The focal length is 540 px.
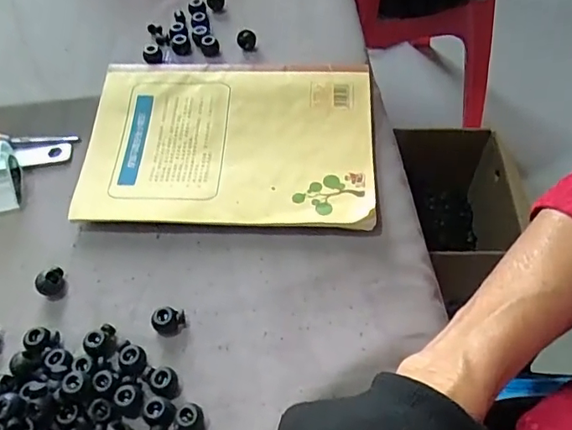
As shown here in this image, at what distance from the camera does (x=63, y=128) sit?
16.76 inches

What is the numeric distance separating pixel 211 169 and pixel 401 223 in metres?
0.14

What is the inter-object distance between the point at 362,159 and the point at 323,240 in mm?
68

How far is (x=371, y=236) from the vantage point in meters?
0.36

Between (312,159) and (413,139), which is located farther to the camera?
(413,139)

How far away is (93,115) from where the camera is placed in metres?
0.43

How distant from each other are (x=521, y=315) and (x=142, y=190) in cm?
25.2

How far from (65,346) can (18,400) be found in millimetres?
42

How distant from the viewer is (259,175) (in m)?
0.38

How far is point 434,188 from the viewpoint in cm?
93.1

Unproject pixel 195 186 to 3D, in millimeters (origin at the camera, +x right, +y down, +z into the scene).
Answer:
(-64, -20, 379)

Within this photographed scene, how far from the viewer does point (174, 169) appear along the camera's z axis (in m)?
0.39

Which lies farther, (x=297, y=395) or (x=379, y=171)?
(x=379, y=171)

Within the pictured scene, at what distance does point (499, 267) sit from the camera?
1.035 ft

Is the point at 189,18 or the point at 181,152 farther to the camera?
the point at 189,18

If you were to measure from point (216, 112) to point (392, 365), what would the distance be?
22.2 centimetres

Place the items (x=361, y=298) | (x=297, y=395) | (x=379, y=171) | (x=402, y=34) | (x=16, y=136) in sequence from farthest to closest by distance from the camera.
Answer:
(x=402, y=34) → (x=16, y=136) → (x=379, y=171) → (x=361, y=298) → (x=297, y=395)

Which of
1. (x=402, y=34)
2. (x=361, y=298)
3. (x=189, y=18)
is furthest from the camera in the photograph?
(x=402, y=34)

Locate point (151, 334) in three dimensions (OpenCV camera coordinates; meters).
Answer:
(-0.080, 0.071, 0.324)

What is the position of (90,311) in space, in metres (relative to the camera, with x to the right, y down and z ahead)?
(-0.122, 0.060, 0.337)

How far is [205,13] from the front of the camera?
474 millimetres

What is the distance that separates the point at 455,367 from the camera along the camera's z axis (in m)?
0.26

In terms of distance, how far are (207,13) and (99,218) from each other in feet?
0.73
